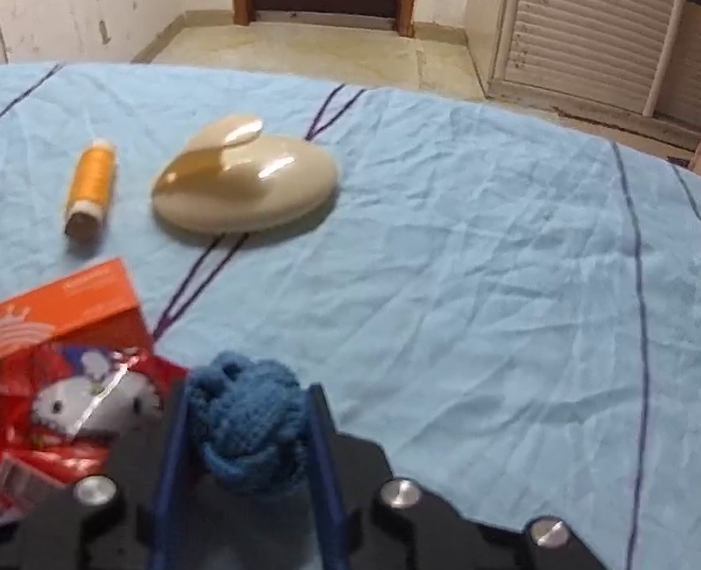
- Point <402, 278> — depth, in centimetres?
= 18.0
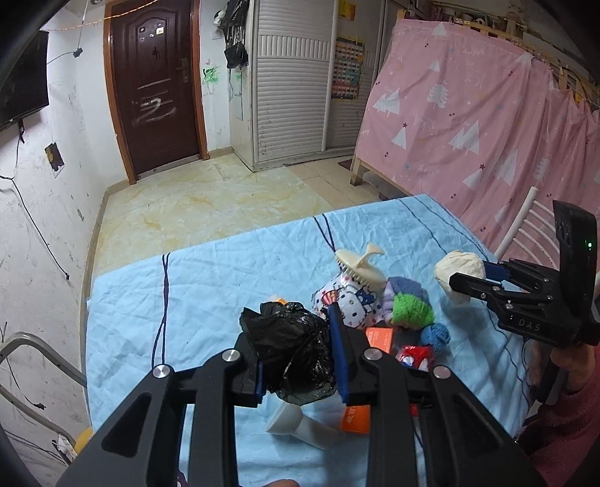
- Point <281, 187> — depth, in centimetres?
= 176.6
